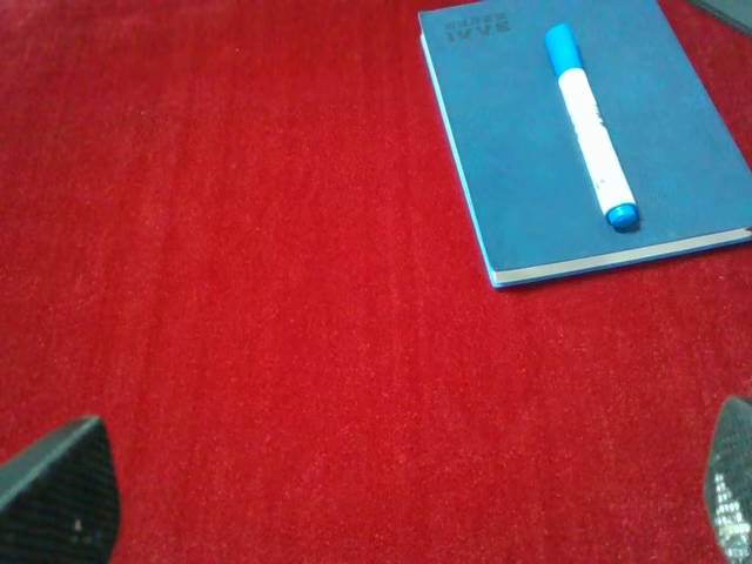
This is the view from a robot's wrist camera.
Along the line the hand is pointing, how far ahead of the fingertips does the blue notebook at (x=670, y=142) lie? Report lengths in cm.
That'd be 30.4 cm.
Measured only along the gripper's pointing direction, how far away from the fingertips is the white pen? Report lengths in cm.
That'd be 30.0 cm.
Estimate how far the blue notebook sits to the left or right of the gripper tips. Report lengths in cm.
Looks like 16.1 cm right.
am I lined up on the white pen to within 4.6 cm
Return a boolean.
false
